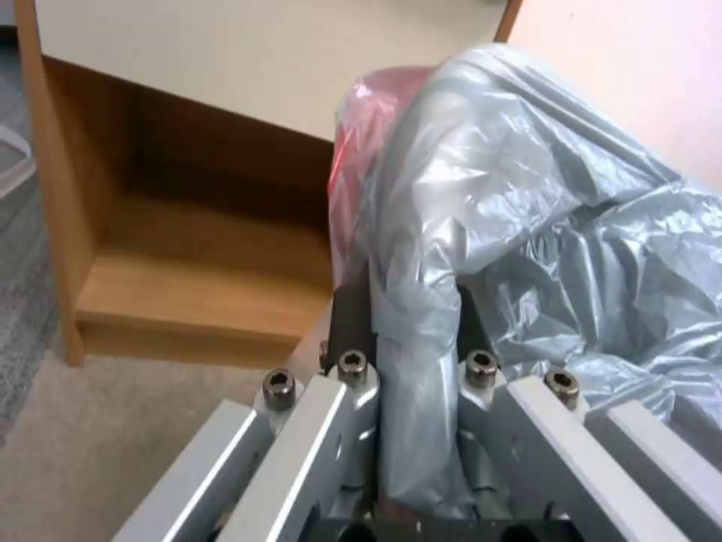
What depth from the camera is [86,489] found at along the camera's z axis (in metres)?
0.356

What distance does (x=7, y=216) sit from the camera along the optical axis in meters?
0.511

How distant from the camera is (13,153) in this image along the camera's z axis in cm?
58.1

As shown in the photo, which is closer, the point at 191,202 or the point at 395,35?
the point at 395,35

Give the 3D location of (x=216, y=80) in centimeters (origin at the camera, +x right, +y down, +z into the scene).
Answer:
(-12.3, -12.2, 31.0)

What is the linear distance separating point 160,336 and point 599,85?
915mm

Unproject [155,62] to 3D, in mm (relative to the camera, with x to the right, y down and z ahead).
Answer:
(-167, -127, 294)

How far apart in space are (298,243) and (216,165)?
197 mm

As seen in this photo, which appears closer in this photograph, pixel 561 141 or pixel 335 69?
pixel 561 141

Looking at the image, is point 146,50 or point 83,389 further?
point 83,389

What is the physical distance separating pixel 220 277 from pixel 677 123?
107.4 cm

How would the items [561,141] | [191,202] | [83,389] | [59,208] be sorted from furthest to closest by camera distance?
[191,202] > [83,389] > [59,208] > [561,141]

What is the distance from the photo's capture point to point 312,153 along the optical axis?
2.267ft

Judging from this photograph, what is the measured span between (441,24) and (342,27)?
0.089m

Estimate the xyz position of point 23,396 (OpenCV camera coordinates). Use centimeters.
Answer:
(-35.8, 9.8, 38.5)

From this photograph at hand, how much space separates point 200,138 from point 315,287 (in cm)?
29.2

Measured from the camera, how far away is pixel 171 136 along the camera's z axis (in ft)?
2.027

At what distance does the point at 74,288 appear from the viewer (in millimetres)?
386

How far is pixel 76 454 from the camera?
370 mm

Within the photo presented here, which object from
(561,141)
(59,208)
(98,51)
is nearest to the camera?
(561,141)

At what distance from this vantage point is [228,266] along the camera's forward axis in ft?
1.688

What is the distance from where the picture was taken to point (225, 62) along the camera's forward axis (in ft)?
0.999

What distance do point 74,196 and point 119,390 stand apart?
17.0 centimetres
